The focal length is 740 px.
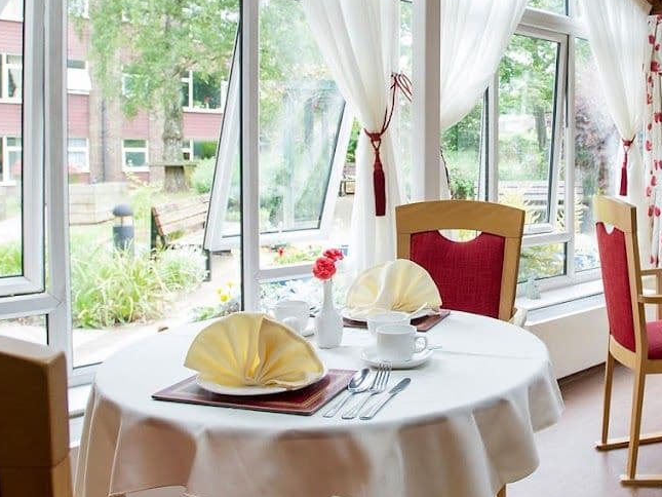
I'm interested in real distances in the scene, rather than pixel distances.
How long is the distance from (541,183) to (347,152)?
5.19 ft

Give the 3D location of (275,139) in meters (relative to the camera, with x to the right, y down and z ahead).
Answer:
(-0.22, -0.47, 3.20)

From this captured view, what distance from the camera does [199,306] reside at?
3105mm

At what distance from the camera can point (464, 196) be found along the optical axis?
13.0 ft

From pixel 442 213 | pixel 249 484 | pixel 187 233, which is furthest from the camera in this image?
pixel 187 233

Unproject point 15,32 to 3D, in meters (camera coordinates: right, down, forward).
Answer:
(-1.01, -0.72, 2.62)

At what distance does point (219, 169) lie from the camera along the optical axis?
10.2ft

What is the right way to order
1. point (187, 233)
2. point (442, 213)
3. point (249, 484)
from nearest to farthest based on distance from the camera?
point (249, 484) < point (442, 213) < point (187, 233)

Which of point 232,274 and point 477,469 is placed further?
point 232,274

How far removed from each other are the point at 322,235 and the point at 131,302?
86 centimetres

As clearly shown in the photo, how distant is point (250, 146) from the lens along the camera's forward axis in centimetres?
308

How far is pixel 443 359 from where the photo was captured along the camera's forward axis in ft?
5.58

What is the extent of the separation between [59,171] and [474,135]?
220 centimetres

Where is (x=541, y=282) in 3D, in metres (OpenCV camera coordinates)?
(1.30, 0.22, 4.44)

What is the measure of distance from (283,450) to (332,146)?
2196 mm

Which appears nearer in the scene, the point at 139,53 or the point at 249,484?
the point at 249,484

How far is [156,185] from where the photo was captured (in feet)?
9.61

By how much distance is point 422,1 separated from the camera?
3.28 m

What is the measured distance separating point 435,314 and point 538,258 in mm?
2536

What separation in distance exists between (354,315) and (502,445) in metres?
0.73

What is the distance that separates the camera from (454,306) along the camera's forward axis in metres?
2.51

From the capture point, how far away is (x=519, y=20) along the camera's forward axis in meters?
3.87

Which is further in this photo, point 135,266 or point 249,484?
point 135,266
